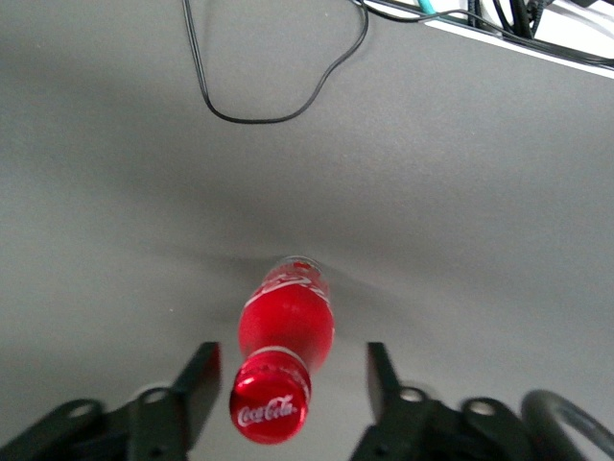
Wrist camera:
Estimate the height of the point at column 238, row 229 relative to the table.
Its height is 0.0 cm.
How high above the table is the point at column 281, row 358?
Its height is 17.6 cm.
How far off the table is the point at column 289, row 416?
It's 18.5 cm up.
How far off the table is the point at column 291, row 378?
Its height is 18.3 cm.
